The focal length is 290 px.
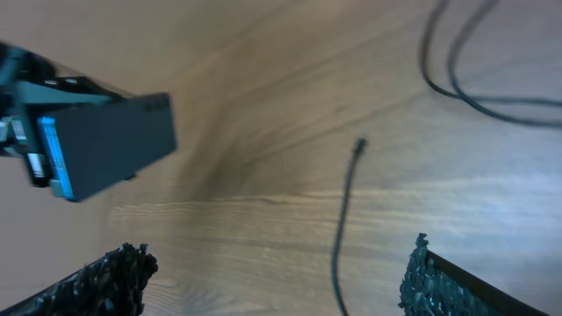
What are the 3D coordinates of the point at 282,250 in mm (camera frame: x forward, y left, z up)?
(421, -6, -139)

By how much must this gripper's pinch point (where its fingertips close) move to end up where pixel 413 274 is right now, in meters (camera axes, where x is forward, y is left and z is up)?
(-0.003, -0.044, -0.003)

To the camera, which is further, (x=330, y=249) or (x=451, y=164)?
(x=330, y=249)

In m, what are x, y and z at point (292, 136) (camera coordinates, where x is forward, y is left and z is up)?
(0.463, -0.023, 0.033)

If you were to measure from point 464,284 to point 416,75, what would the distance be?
0.338m

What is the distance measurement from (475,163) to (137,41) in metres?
0.750

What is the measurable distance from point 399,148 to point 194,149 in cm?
46.0

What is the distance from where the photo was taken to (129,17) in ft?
2.061

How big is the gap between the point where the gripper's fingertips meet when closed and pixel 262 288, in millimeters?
373

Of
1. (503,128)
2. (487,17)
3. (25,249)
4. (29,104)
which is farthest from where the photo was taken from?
(25,249)

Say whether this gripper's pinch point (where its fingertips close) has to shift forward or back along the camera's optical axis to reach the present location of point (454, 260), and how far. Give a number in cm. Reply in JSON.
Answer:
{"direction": "forward", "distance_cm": 18.6}

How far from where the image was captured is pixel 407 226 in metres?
0.316

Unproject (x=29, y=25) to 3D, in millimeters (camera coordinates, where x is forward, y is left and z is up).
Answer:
(673, 592, 314)

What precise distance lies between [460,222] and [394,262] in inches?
3.18

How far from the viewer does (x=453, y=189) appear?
0.296 metres

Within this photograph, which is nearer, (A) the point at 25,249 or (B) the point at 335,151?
(B) the point at 335,151

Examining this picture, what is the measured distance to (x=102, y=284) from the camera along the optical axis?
71 millimetres

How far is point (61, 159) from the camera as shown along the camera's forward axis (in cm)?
22.3

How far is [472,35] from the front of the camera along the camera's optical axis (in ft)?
1.054

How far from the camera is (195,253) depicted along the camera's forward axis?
557 millimetres

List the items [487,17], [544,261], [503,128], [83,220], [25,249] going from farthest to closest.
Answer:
[83,220]
[25,249]
[487,17]
[503,128]
[544,261]

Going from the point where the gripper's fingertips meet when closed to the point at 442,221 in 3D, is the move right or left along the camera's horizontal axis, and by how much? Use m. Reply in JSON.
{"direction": "right", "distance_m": 0.171}

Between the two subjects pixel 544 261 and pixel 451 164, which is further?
pixel 451 164

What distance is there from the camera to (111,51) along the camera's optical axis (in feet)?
2.448

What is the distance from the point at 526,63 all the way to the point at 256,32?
0.472m

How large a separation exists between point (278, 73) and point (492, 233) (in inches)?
15.66

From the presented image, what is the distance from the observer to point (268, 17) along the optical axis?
1.939 feet
